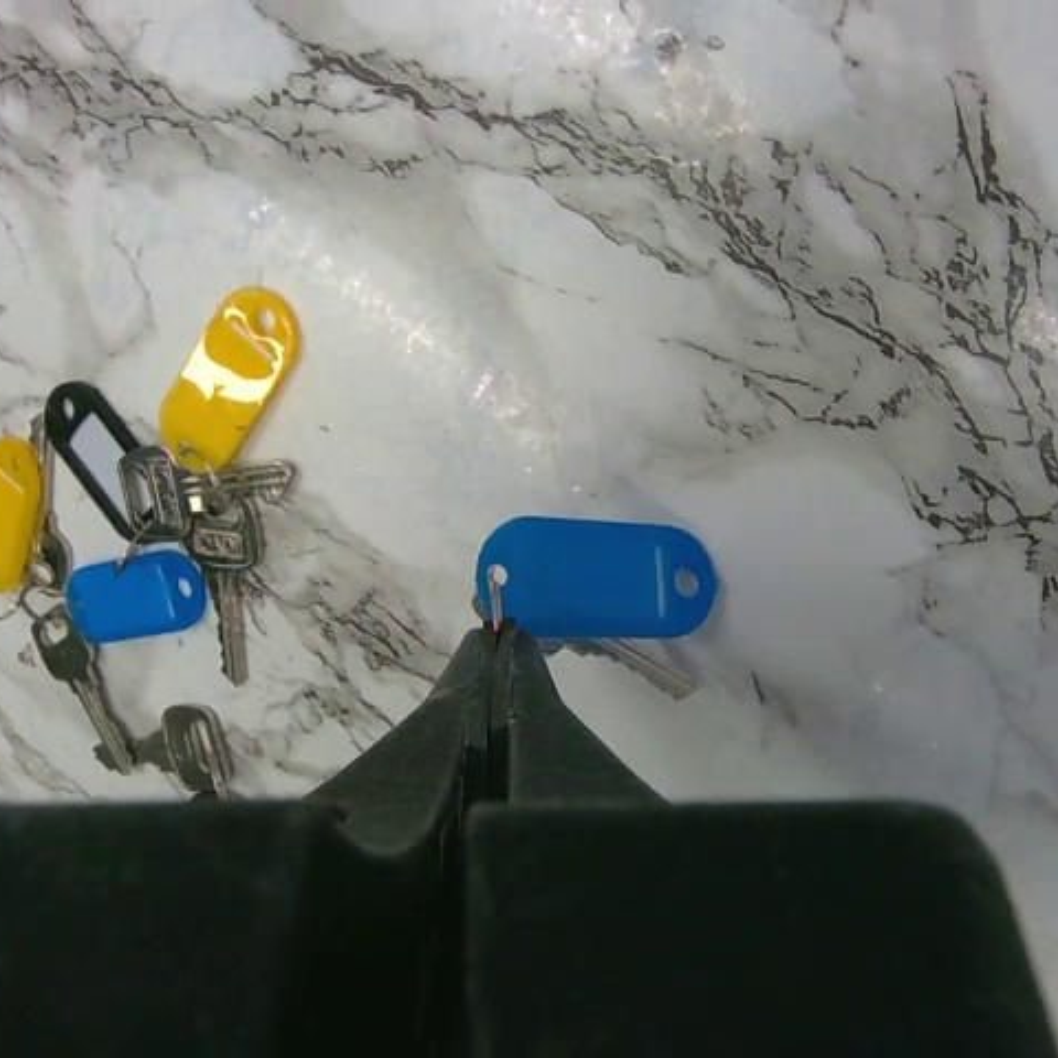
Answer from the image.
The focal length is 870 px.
[request] On which side should I place a label so it stays clear of the yellow tag @ (225, 386), left or right?
[reply] Right
[request] If I add a logo on one half, which half makes it overlap the yellow tag @ (225, 386), right or left?
[reply] Left
